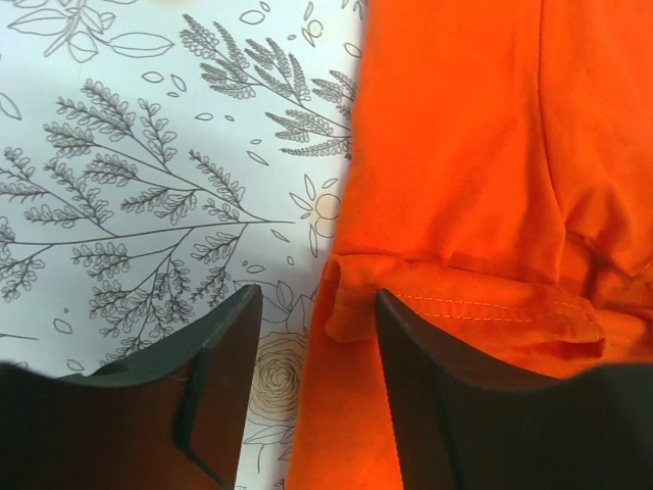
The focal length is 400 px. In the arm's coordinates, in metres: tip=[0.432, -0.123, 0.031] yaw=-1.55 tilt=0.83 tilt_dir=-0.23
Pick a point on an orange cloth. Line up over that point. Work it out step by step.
Orange cloth: at (497, 201)
Where the gripper would land: (307, 291)
Offset right in the image ≈ 0.079 m
Offset up in the image ≈ 0.036 m
Image right, in the arm's axes = (cos(yaw), sin(yaw)) = (cos(-1.55), sin(-1.55)) = (0.021, -1.000)
Image up, in the arm's axes = (-sin(yaw), cos(yaw)) = (1.000, 0.021)
Move = offset right × image right + offset up × image up = 0.079 × (0.021, -1.000) + 0.036 × (1.000, 0.021) = (0.038, -0.078) m
New position = tip + move = (0.432, -0.123) + (0.038, -0.078) = (0.470, -0.201) m
Distance to move = √(0.038² + (-0.078)²) = 0.087 m
Lined up before the move (within 0.02 m)? 0.087 ≥ 0.02, so no
